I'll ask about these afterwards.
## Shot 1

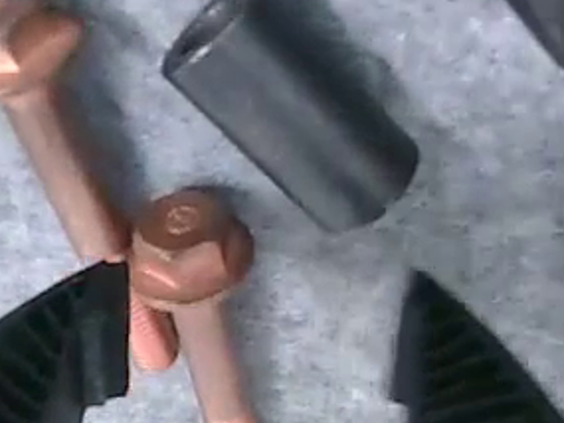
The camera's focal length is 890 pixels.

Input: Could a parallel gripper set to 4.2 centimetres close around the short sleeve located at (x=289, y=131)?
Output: Yes.
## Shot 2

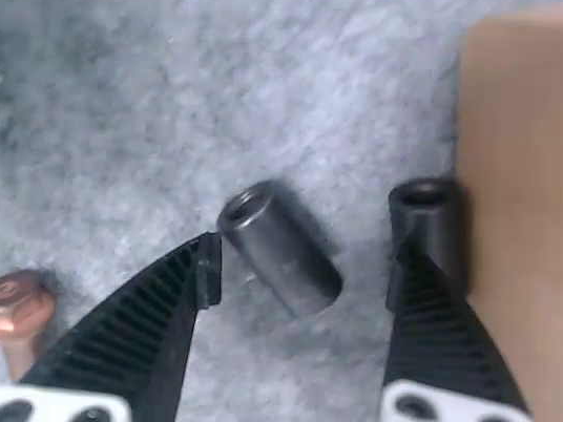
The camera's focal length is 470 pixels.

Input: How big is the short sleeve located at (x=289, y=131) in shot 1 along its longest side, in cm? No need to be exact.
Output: 4
